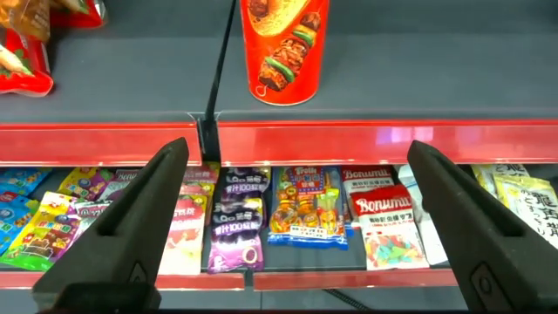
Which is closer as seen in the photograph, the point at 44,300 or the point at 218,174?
the point at 44,300

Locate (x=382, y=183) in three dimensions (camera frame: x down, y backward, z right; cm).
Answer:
(4.8, -63.9, 23.5)

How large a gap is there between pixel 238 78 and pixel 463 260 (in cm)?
24.0

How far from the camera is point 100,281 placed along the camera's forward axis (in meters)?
0.07

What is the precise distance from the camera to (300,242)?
0.57 m

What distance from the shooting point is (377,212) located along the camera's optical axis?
594 mm

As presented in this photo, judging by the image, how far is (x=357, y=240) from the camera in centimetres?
59.2

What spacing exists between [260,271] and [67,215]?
1.401 ft

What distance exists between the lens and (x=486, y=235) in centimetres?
7.7

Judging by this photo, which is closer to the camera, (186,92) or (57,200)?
(186,92)

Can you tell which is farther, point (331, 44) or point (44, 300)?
point (331, 44)

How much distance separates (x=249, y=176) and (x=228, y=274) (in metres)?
0.22

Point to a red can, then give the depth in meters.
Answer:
(282, 52), 0.214 meters

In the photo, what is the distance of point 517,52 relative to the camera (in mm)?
308

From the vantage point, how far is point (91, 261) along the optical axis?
2.79 inches

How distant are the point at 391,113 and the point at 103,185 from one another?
652 millimetres

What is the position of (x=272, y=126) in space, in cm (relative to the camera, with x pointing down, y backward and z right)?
(-3.0, -24.2, -0.4)

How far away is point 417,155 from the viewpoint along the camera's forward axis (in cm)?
11.7
